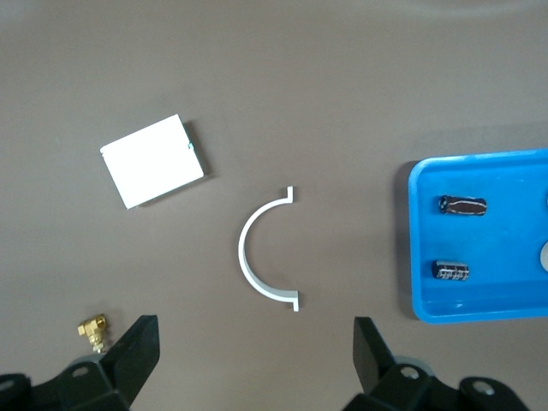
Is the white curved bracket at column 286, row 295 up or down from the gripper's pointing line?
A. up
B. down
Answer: B.
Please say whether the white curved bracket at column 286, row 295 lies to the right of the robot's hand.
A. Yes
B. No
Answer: A.
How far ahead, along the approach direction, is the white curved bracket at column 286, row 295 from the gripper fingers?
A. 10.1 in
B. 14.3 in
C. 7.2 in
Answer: B.
